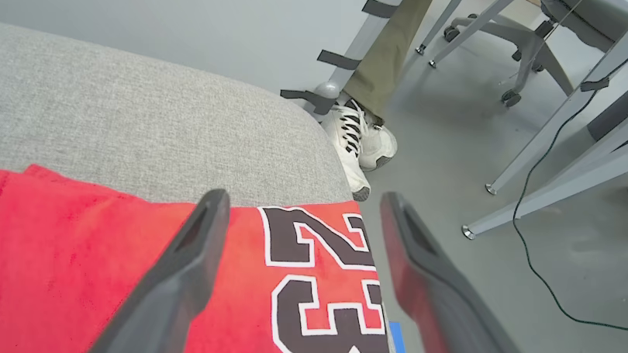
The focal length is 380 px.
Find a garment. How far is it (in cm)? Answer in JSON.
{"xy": [41, 243], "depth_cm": 16.6}
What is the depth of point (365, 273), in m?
0.23
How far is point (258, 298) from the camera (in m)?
0.19
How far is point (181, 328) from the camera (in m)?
0.08
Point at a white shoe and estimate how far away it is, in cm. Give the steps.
Pixel: (379, 147)
Opposite edges: (376, 167), (381, 126)
Apparent span = sqrt((381 - 376)^2 + (167 - 126)^2) = 41 px
Real span ≈ 9.4 cm
Distance from the camera = focal length * real span / apparent span = 380 * 9.4 / 41 = 87.1 cm
